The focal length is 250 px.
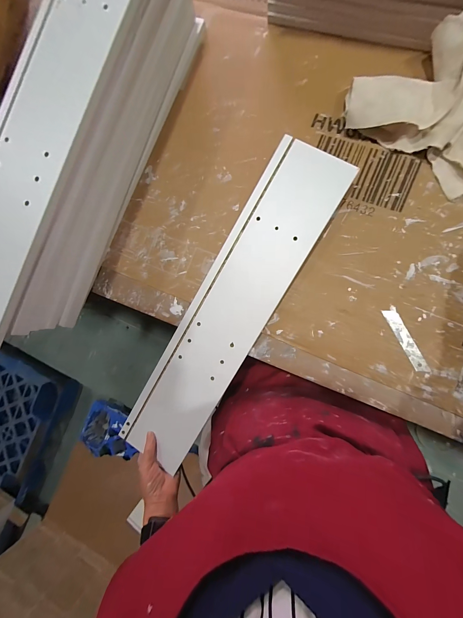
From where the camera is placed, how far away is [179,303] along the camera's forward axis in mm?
423

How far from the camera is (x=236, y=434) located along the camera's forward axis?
37.2 centimetres

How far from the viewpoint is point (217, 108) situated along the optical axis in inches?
16.60

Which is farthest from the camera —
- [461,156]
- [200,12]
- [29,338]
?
[29,338]

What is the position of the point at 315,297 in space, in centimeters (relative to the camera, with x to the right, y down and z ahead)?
(12.9, -1.8, 38.4)

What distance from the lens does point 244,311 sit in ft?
1.28

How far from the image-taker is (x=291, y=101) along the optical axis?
40.2cm

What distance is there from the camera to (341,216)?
1.257 feet

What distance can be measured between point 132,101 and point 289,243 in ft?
1.02

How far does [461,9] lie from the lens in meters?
0.31

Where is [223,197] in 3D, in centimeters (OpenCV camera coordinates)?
(-1.4, -18.6, 41.6)

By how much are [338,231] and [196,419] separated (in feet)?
1.23

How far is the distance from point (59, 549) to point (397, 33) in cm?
190.4

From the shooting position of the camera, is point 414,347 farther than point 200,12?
No

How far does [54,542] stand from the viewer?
108.7 cm

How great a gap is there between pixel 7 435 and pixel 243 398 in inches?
53.90

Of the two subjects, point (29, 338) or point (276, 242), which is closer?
point (276, 242)

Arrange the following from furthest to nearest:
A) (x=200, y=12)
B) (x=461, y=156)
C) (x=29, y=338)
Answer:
1. (x=29, y=338)
2. (x=200, y=12)
3. (x=461, y=156)

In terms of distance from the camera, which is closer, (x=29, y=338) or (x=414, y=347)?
(x=414, y=347)

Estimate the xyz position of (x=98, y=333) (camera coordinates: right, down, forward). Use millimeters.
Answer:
(-687, 125, 1284)

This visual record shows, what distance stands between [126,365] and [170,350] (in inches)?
39.17

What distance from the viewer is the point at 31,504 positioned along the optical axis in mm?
1213

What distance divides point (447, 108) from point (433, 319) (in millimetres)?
285
